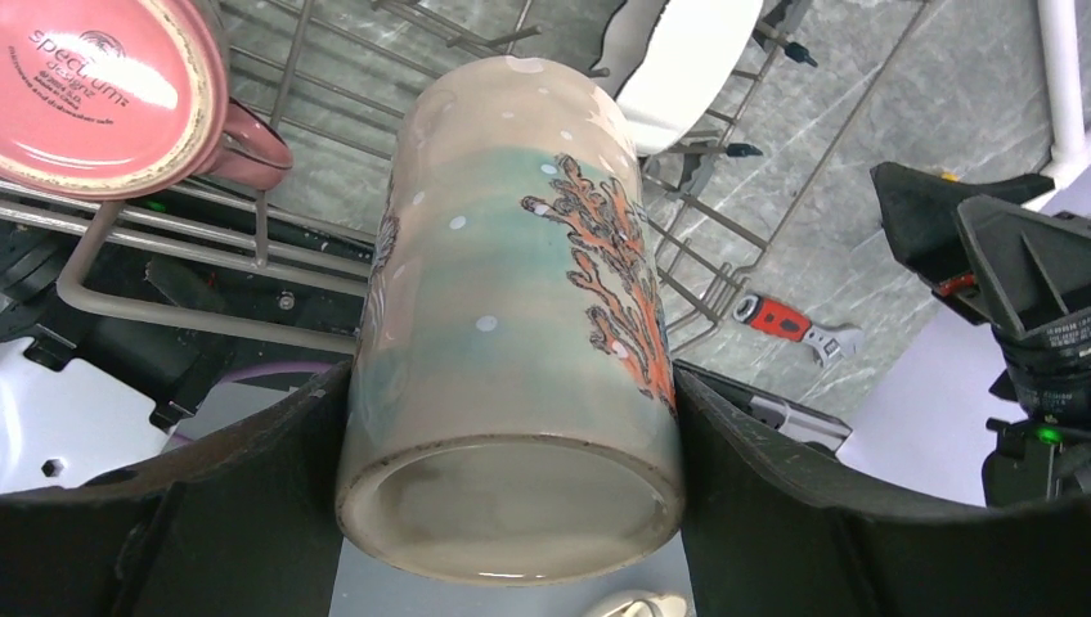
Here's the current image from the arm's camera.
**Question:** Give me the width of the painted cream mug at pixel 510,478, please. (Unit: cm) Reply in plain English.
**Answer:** 6.8 centimeters or so.

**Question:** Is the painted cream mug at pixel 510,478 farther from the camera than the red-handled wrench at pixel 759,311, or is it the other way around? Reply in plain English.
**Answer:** The red-handled wrench is farther.

